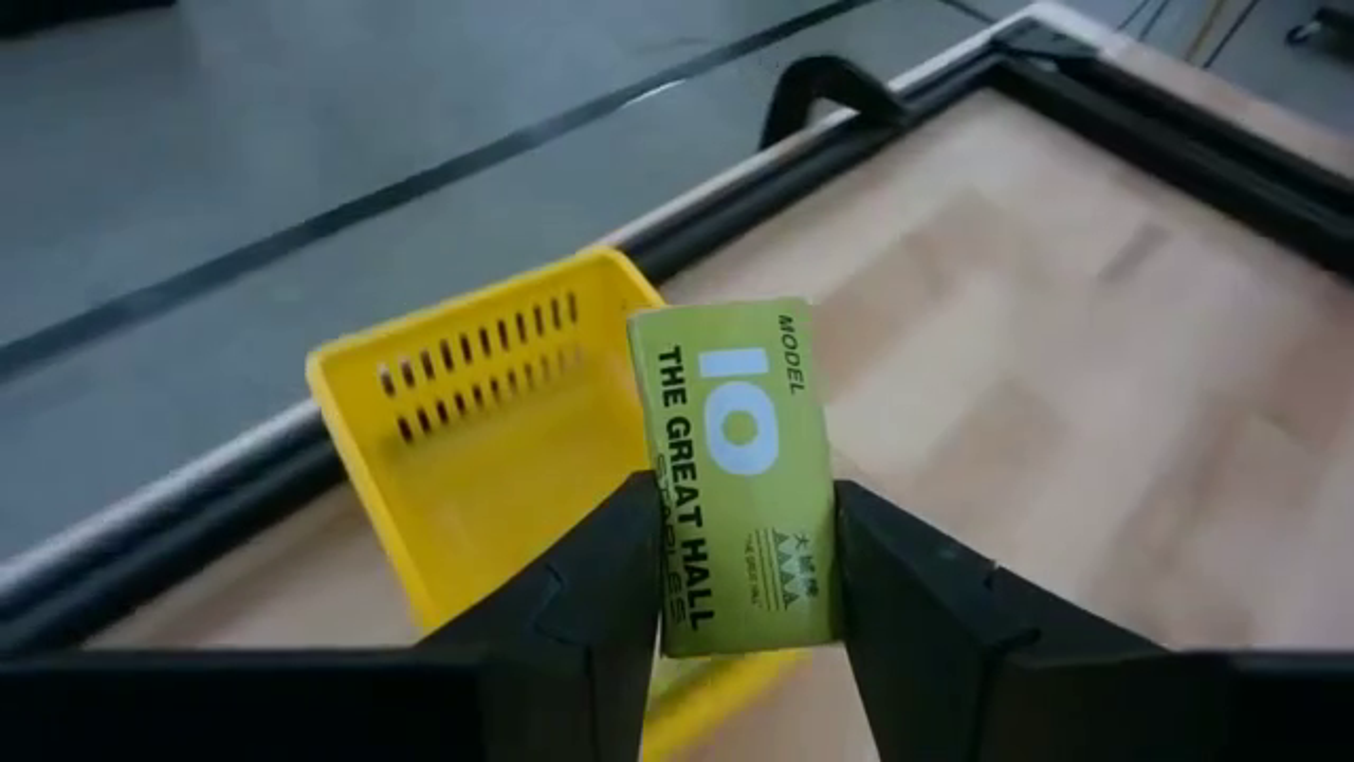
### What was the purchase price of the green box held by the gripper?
The price of the green box cannot be determined from the photo.

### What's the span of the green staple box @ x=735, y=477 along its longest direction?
5.0 centimeters

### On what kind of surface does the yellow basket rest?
A light wooden surface

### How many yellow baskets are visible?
One yellow basket

